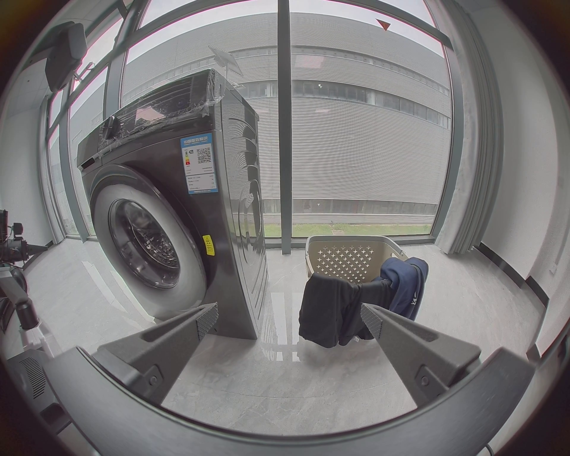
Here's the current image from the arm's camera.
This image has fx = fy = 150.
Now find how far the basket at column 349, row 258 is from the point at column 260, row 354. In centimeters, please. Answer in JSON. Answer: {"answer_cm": 55.4}
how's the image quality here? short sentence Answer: It's evenly lit and fairly sharp, with strong fisheye distortion and dark corners.
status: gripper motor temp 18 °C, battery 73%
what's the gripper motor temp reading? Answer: 18 °C
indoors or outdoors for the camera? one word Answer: Indoors
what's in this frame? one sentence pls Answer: A dark front-loading washing machine stands by large windows, with a light-colored basket beside it that has dark clothes draped over its edge, and the gripper's jaws show in the foreground.
